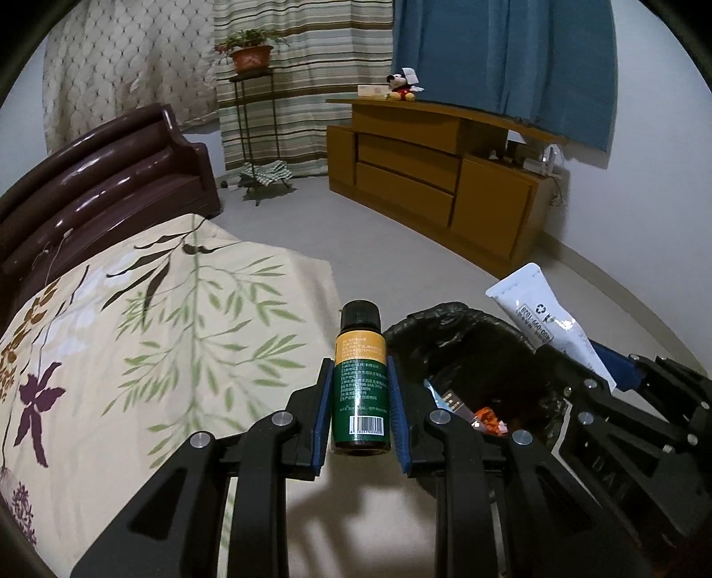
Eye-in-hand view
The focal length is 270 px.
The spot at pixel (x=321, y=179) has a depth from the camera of 204.4cm.
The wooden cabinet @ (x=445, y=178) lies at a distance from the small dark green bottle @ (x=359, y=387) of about 121.4cm.
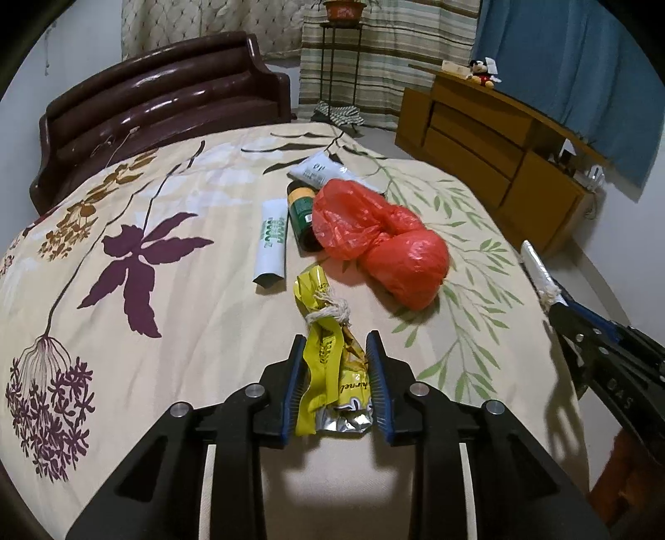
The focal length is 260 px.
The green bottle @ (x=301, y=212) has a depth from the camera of 17.0cm.
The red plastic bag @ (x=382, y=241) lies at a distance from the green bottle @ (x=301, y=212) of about 6.1cm.
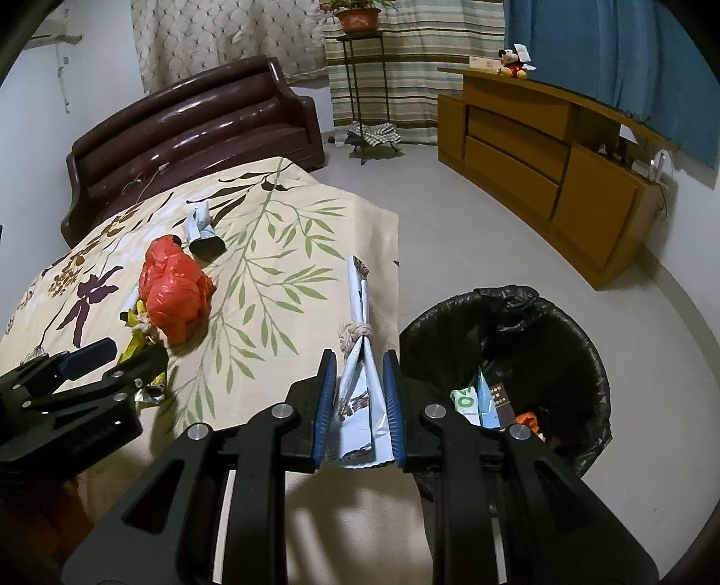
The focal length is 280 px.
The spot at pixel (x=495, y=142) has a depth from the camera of 113.1cm.
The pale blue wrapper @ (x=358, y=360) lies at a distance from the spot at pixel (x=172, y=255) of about 15.6cm.
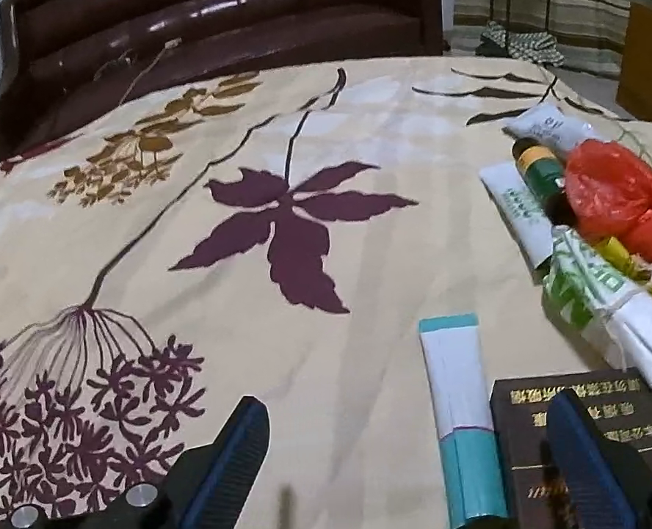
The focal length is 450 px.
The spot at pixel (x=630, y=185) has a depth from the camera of 17.3cm.
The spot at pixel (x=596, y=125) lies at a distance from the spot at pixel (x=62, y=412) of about 39.3cm.
